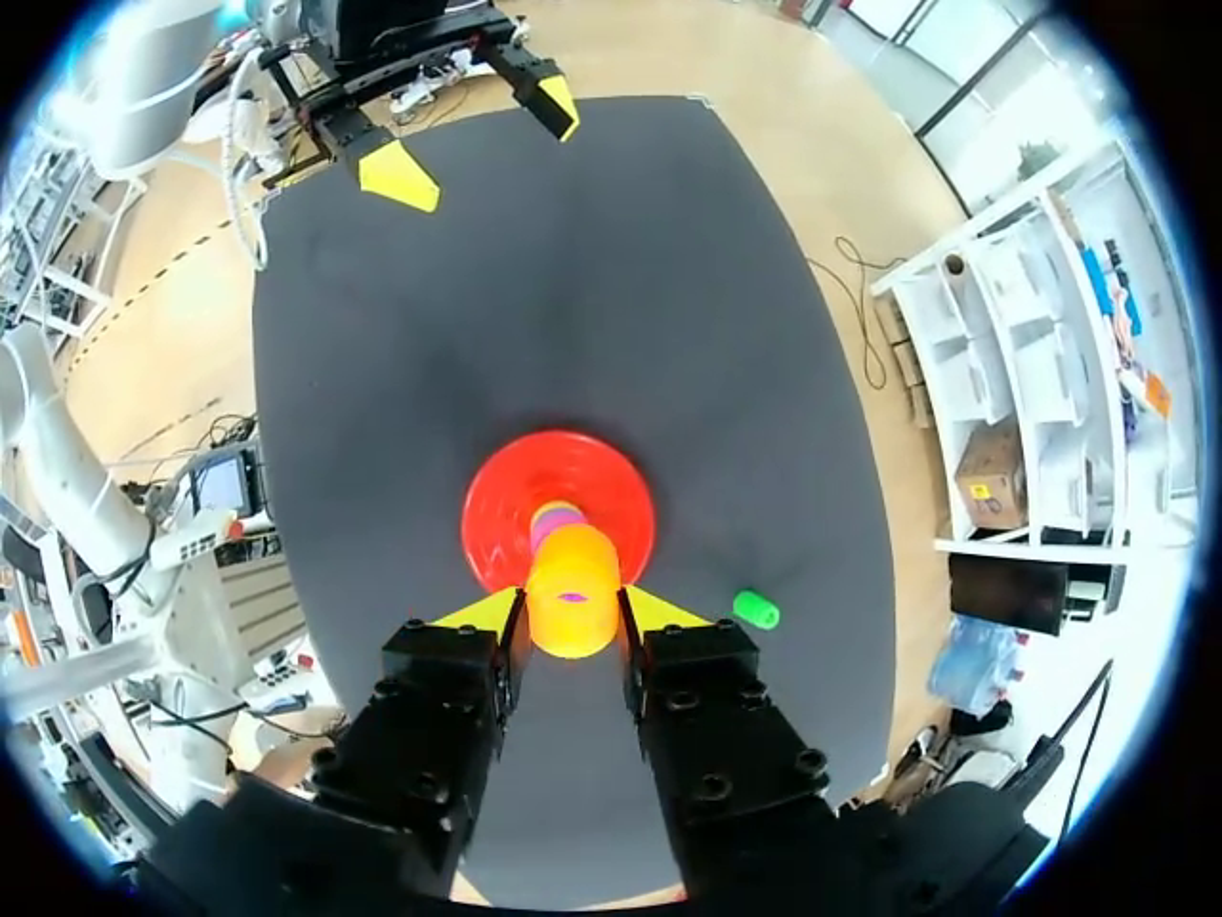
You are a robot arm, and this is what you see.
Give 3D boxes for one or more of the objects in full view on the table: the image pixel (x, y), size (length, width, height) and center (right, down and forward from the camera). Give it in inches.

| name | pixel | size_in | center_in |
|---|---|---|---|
| green cylinder | [753, 608] | [1.1, 1.0, 2.1] | [5.6, 5.8, 14.2] |

